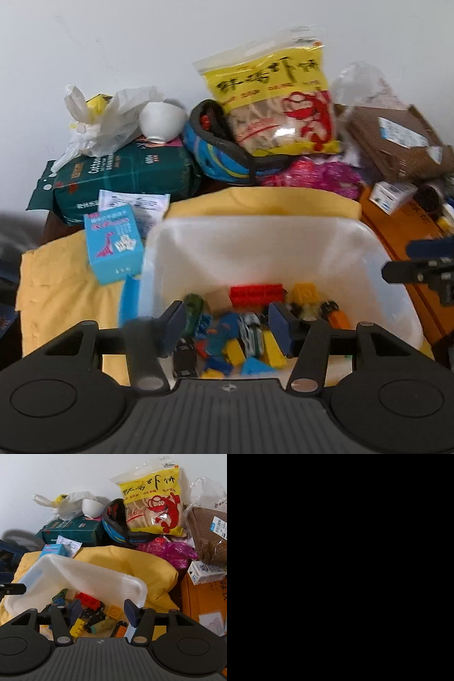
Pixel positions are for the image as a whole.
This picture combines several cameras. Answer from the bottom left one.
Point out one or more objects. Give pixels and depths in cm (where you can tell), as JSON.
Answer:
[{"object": "orange box", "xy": [209, 602], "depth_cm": 23.5}, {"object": "red brick", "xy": [89, 599], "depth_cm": 33.9}, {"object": "yellow brick", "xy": [113, 611], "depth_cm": 31.9}, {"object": "brown parcel", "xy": [217, 536]}, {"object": "white plastic bin", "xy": [97, 574], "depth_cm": 27.5}]

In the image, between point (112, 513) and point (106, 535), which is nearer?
point (112, 513)

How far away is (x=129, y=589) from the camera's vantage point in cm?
25.7

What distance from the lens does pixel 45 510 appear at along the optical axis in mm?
631

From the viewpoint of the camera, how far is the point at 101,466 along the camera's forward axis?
41.3 cm

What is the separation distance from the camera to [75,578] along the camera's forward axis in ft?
1.061

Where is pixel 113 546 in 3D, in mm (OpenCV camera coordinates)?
(0, -70, 432)

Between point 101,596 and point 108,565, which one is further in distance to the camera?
point 108,565

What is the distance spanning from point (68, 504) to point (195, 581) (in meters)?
0.507

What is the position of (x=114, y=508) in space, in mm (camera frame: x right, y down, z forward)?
(8, -223, 464)

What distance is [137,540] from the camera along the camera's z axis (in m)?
0.440

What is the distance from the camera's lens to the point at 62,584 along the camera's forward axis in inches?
14.31

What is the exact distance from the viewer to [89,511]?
480 mm

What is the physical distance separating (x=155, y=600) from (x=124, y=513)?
340 mm

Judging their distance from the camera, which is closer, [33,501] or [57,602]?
[57,602]

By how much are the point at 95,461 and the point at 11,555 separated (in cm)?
79.7

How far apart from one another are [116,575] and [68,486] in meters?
0.524

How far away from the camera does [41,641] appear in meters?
0.048
